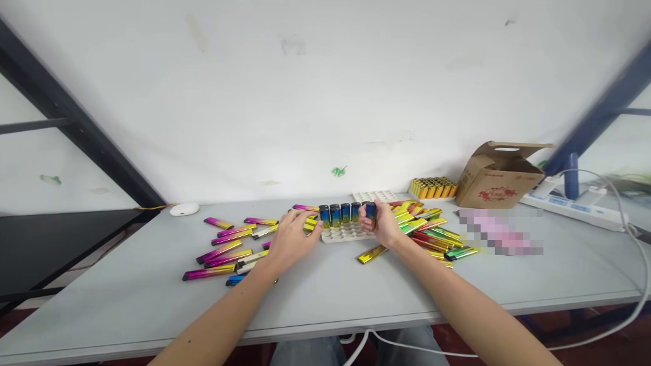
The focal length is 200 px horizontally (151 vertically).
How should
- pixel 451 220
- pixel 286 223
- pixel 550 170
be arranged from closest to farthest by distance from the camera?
pixel 286 223 < pixel 451 220 < pixel 550 170

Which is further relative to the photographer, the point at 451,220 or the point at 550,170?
the point at 550,170

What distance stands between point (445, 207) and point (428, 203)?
0.04 meters

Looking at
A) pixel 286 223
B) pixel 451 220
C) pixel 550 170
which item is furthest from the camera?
pixel 550 170

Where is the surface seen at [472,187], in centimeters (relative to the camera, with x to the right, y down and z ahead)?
(36.7, 1.5, 46.4)

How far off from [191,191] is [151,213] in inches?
4.92

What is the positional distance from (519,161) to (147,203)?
0.97 meters

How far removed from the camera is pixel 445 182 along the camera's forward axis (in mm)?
519

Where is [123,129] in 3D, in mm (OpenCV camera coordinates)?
(-488, -168, 551)

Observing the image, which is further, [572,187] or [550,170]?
[550,170]

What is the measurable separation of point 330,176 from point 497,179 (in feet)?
1.33

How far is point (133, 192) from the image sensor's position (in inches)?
21.56

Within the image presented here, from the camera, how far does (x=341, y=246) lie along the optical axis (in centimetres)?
38.9

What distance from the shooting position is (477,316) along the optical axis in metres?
0.20

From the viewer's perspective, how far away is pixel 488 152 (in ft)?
1.49

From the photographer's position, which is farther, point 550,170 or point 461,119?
point 550,170

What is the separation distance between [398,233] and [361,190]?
0.999ft

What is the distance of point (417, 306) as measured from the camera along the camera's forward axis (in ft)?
0.86

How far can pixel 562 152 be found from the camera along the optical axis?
508 mm

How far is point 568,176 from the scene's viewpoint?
0.49 metres

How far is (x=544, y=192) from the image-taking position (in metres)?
0.48

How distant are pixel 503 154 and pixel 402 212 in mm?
305

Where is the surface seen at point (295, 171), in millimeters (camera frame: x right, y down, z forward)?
(-81, -39, 567)
